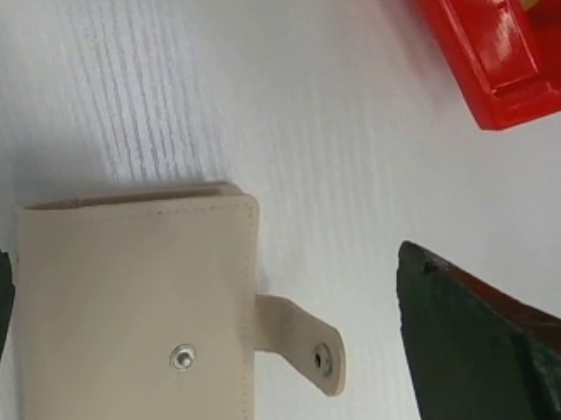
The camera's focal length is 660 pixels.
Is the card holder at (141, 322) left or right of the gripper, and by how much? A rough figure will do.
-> 18 millimetres to the left.
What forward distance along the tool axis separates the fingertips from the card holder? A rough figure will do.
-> 15 millimetres.
